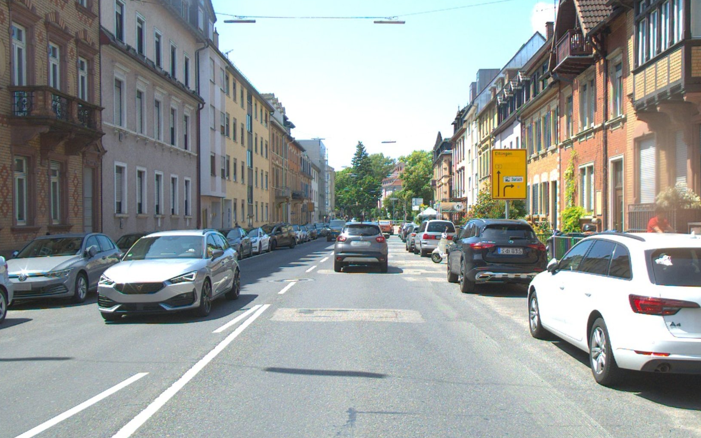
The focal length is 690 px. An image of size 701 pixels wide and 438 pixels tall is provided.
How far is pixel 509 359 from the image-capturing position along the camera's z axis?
8013 mm

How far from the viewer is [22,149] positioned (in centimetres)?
1974

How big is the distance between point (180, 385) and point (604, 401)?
158 inches

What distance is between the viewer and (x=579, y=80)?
28.6 m

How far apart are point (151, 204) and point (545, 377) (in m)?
27.2

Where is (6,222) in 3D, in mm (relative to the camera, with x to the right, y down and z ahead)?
(-9598, 89, 19575)

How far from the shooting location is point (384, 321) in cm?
1120

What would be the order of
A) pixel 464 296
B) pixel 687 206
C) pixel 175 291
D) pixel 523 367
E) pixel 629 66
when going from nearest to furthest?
pixel 523 367
pixel 175 291
pixel 464 296
pixel 687 206
pixel 629 66

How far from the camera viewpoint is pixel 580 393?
21.0ft

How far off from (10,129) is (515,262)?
14.2 m

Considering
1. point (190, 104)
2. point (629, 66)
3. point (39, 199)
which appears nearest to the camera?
point (39, 199)

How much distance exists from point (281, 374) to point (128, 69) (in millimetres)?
24515

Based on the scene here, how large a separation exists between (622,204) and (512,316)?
14551 millimetres

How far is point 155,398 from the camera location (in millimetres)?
6422

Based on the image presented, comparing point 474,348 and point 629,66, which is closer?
point 474,348

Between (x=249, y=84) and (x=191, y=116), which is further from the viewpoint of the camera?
(x=249, y=84)

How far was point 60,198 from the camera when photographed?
2334 cm

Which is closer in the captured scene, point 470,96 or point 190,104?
point 190,104

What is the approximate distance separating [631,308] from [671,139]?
1532cm

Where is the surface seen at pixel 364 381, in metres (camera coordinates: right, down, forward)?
(0.14, 1.54, 6.83)

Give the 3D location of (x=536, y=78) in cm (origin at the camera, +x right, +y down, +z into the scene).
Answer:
(1041, -752, 3856)

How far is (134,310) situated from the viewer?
11.8 metres

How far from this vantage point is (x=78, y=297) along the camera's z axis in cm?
1469
